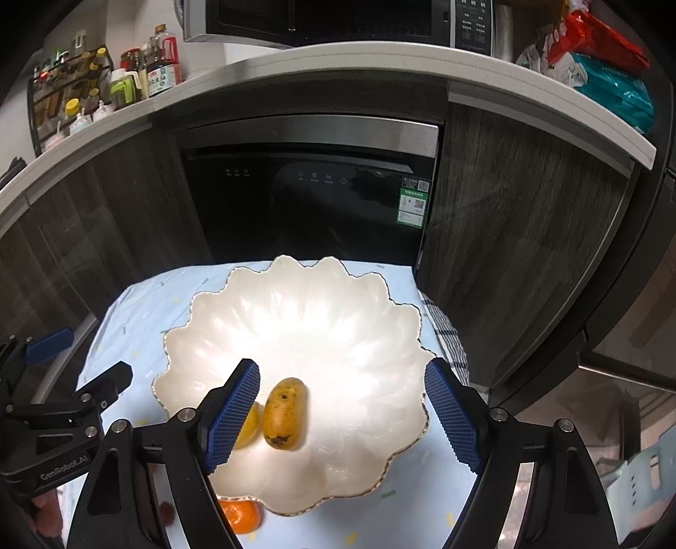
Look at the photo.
**Relative to the camera, is the surface at (481, 246) farther off than the surface at (426, 271)?
(1) No
(2) Yes**
1

**Please report the distance between the lens and the surface at (178, 278).
(1) 1181 millimeters
(2) 400 millimeters
(3) 688 millimeters**
2

**Does the gap between the lens and the surface at (552, 270) exceed 200 millimeters?
(1) No
(2) Yes**
2

**Estimate how far from the lens the surface at (480, 237) is.
(1) 1498 millimeters
(2) 2986 millimeters
(3) 377 millimeters
(4) 752 millimeters**
3

